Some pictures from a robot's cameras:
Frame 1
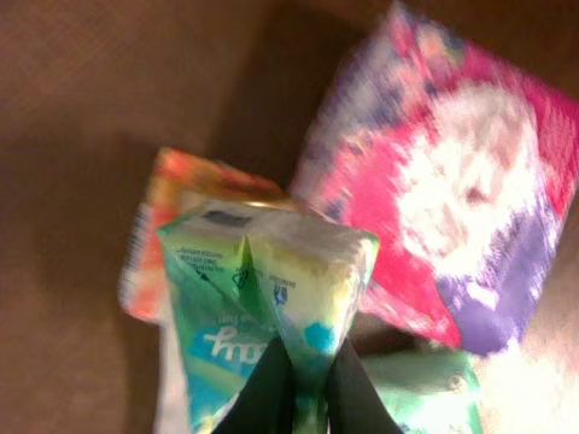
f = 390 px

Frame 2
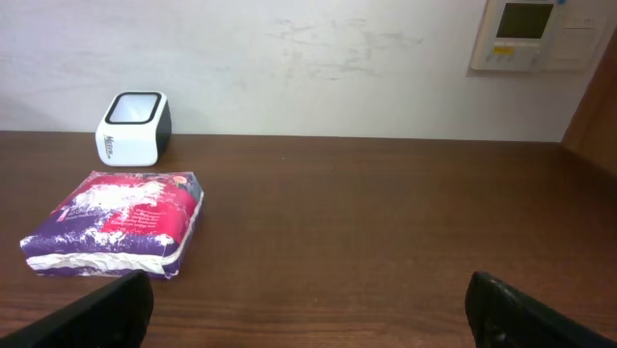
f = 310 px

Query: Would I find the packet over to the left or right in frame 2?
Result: left
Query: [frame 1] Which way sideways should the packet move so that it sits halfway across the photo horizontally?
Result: left
